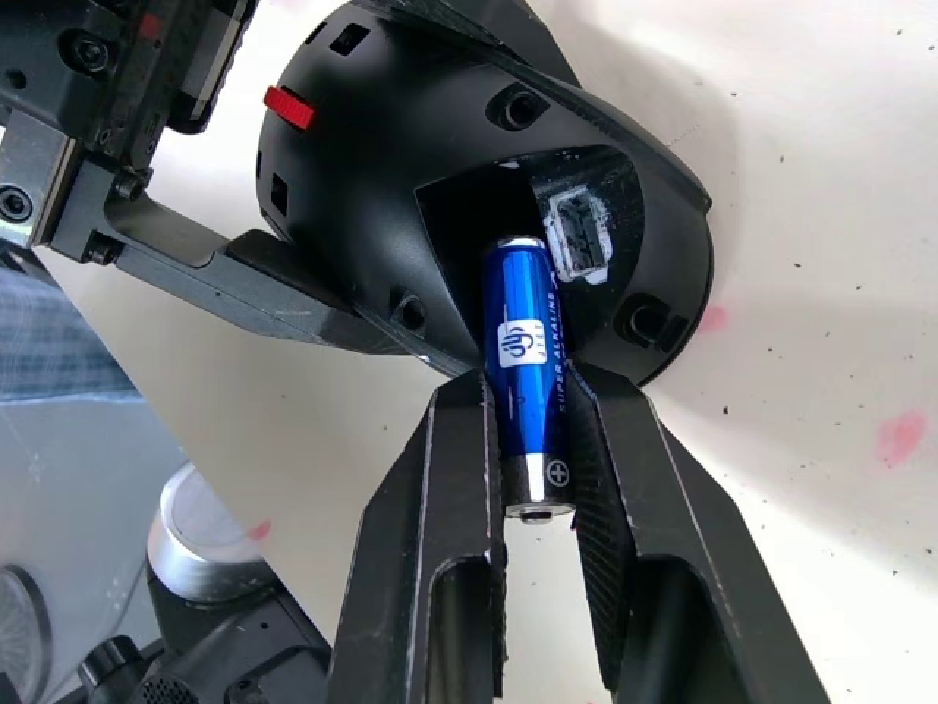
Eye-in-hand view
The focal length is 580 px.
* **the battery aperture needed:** 0.5 inches
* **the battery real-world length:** 1.9 inches
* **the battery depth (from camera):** 3.7 inches
